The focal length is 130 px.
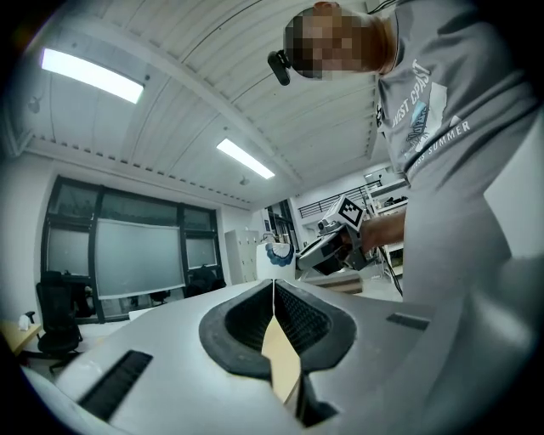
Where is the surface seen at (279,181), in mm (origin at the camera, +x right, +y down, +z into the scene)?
(178, -957, 3367)

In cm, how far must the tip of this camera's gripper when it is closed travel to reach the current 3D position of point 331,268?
21.9

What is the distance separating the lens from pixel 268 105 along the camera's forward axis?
4.486 ft

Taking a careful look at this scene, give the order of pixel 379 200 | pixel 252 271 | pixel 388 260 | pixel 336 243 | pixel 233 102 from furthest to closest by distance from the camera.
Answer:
1. pixel 252 271
2. pixel 379 200
3. pixel 388 260
4. pixel 233 102
5. pixel 336 243

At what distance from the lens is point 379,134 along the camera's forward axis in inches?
70.86

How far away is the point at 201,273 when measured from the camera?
4.154 ft

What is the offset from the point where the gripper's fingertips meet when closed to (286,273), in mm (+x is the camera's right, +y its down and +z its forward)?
(18, 48, 108)

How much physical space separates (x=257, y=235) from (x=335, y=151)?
2914 millimetres

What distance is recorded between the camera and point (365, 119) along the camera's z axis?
1.649m

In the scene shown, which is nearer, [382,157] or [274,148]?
[274,148]

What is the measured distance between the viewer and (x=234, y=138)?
178.8 centimetres

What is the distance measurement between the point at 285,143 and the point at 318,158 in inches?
39.12

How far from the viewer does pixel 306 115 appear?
1.597 m

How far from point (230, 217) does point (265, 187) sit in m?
1.297

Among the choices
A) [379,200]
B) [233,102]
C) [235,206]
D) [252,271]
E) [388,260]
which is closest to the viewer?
[233,102]

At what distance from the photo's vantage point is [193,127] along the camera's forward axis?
1.392m

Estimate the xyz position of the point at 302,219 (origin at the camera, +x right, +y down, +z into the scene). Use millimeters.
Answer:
(1307, 125, 5558)

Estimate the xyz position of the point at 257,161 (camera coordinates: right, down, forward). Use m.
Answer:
(-0.242, -0.876, 1.897)

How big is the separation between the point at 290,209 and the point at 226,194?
9.754ft

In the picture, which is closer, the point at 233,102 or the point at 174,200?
the point at 233,102

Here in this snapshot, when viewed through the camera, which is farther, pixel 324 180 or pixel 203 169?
pixel 324 180

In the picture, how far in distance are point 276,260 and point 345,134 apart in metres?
2.829

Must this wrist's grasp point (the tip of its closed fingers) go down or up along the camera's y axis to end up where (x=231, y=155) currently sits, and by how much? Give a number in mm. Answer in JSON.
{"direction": "up", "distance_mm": 918}

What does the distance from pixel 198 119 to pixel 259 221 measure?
3720 mm

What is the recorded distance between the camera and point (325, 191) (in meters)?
5.450

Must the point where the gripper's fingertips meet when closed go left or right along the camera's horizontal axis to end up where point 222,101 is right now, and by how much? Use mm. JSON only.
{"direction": "left", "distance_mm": 539}

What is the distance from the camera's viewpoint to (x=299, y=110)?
4.936 feet
